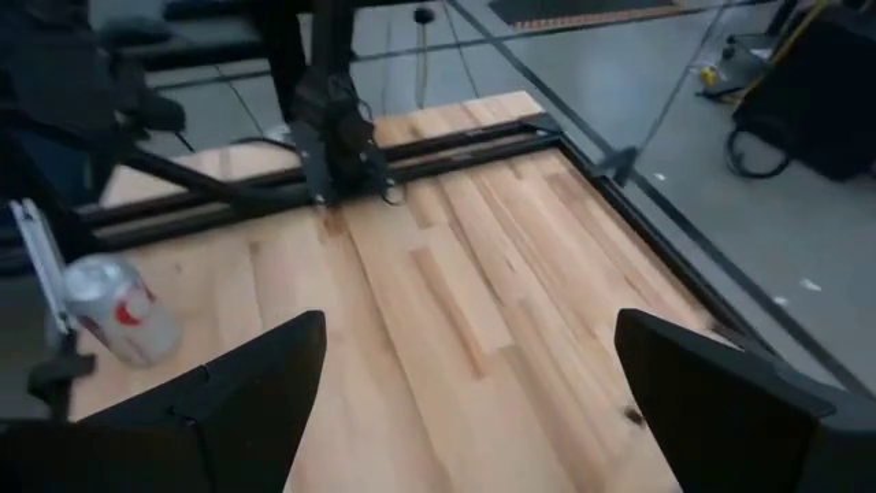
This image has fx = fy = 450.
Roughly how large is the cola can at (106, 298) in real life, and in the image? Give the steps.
Actual size ~ 13.3 cm
Endpoints: (77, 260), (155, 362)
Size in the image = sqrt((155 - 77)**2 + (362 - 260)**2) = 128 px
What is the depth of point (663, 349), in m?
0.09
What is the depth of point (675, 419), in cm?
8.5
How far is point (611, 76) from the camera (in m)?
2.78
